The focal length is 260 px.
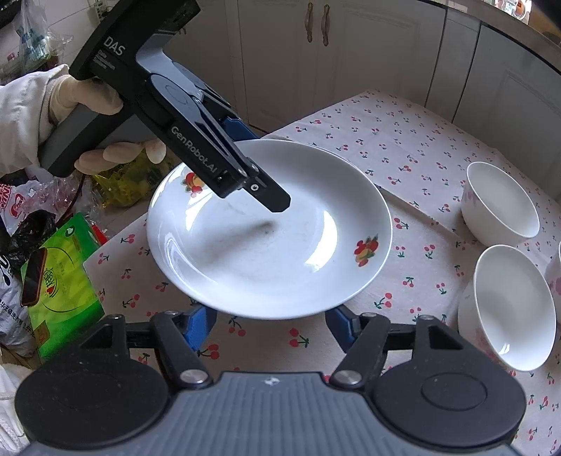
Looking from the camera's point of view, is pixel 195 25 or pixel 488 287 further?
pixel 195 25

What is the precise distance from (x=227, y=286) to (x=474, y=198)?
239 millimetres

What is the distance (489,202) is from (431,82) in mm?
452

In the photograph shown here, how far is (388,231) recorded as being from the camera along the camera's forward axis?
15.1cm

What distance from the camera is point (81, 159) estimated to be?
0.512 feet

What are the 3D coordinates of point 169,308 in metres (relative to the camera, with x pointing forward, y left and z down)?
(0.203, 0.085, 0.057)

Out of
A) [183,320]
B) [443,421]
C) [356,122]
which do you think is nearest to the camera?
[443,421]

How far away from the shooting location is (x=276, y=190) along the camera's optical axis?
0.175m

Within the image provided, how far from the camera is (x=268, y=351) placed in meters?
0.181

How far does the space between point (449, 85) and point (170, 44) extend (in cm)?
142.9

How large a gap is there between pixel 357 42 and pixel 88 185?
3.381 ft

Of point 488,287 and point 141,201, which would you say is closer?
point 488,287

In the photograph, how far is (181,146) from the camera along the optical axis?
0.422ft

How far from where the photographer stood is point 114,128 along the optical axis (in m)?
0.152

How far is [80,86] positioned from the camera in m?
0.114

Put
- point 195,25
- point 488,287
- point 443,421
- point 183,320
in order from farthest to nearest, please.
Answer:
1. point 195,25
2. point 488,287
3. point 183,320
4. point 443,421

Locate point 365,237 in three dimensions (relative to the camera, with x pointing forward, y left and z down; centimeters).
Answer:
(16.3, -6.1, -0.2)

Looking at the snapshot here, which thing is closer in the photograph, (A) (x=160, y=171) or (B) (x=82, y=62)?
(B) (x=82, y=62)

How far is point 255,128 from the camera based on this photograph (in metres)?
1.158

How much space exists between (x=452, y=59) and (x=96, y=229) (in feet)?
3.533

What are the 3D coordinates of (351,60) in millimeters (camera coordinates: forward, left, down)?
(607, -236, -528)

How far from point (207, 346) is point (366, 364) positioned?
0.152 metres

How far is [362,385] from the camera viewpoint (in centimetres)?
5.4
